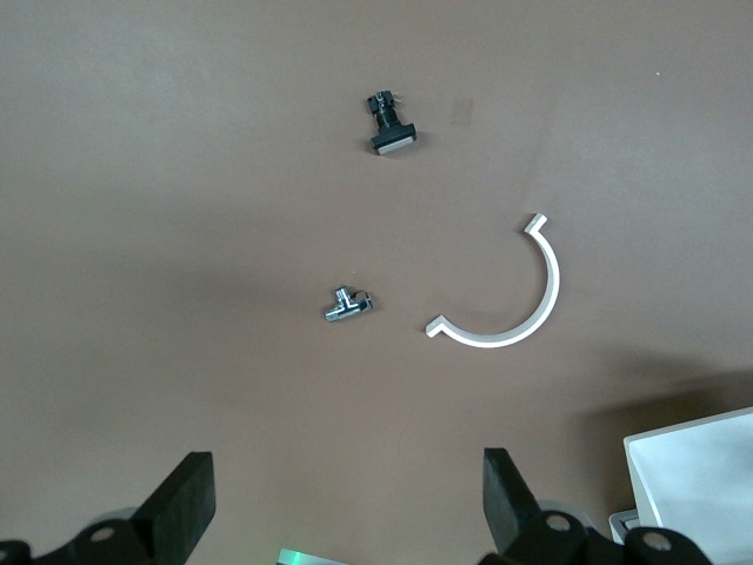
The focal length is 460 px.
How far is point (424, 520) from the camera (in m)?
0.639
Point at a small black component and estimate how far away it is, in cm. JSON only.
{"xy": [395, 135], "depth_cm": 49.6}
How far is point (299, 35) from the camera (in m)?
0.504
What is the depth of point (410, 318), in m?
0.572
